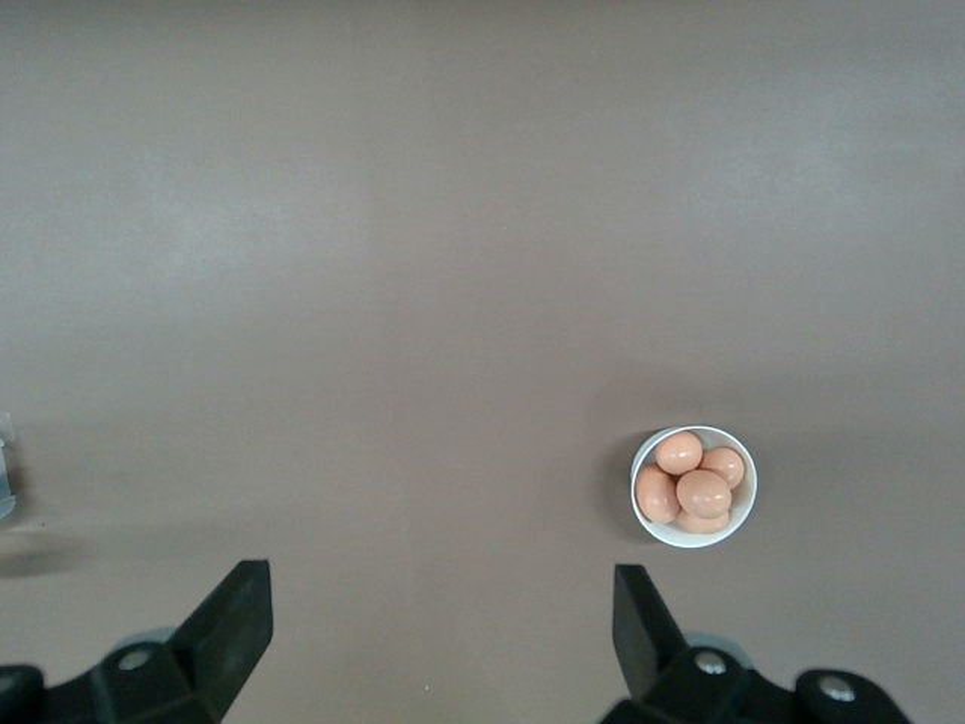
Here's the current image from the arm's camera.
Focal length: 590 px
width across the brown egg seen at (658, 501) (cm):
3.4
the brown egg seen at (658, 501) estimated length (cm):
5.1
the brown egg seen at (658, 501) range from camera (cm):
53.6
